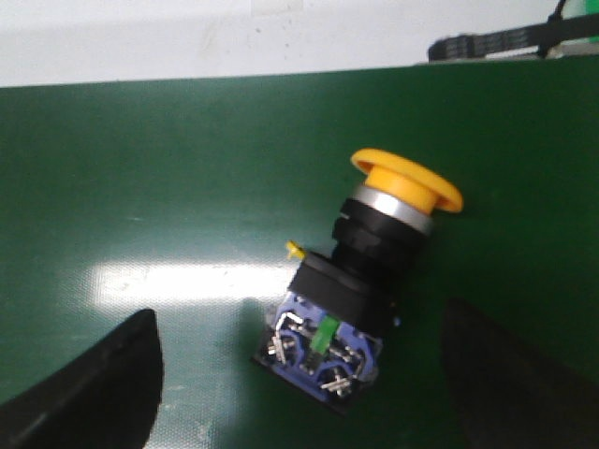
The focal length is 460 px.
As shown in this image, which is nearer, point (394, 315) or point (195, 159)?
point (394, 315)

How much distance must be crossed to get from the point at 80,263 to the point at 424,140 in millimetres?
148

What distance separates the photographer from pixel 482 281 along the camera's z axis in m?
0.168

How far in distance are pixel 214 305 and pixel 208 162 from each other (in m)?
0.058

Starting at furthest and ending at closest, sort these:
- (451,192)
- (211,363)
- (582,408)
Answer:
(211,363)
(451,192)
(582,408)

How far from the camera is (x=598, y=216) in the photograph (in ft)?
0.548

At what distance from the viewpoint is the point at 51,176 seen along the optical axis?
0.200 m

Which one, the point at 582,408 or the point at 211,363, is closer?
the point at 582,408

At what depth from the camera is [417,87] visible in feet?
0.605

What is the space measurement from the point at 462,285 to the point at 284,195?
7.5 centimetres

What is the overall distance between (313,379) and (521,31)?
17.0cm

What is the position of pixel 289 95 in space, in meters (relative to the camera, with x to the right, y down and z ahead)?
(-0.003, -0.049, 0.191)

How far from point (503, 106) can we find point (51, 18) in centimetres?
26.2

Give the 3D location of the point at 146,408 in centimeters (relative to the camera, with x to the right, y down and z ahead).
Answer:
(-3.3, 4.3, 10.3)

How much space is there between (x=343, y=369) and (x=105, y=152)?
0.134 metres

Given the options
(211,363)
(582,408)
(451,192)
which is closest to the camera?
(582,408)

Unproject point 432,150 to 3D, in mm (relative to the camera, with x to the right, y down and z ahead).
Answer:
(53, -25, 179)

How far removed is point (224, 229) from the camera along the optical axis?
0.608ft

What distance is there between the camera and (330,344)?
14.5 centimetres

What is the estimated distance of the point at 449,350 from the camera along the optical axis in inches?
4.32

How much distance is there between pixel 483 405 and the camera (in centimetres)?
9.3

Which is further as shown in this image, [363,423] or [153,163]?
[153,163]

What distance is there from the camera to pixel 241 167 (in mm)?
189
